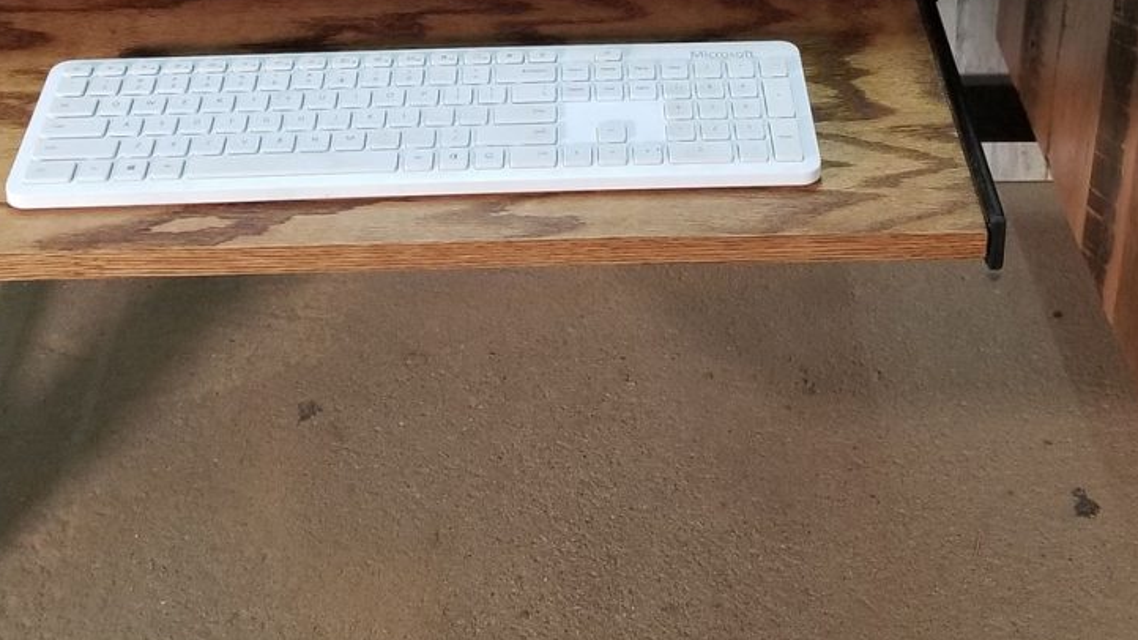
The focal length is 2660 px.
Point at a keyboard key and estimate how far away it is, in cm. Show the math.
Pixel: (293, 164)
Endpoints: (189, 166), (420, 169)
Size in the image = sqrt((420 - 189)^2 + (169 - 166)^2) = 231 px
True size: about 13.0 cm
Distance = focal length * true size / size in the image = 2660 * 13.0 / 231 = 149.7 cm
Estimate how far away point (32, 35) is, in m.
1.696
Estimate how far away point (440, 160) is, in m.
1.515
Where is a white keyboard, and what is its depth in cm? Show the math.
Pixel: (412, 120)
Endpoints: (27, 142), (804, 106)
Size in the image = sqrt((804 - 27)^2 + (142 - 106)^2) = 778 px
True size: about 45.2 cm
Distance = focal length * true size / size in the image = 2660 * 45.2 / 778 = 154.5 cm
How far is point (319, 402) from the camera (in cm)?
206.1
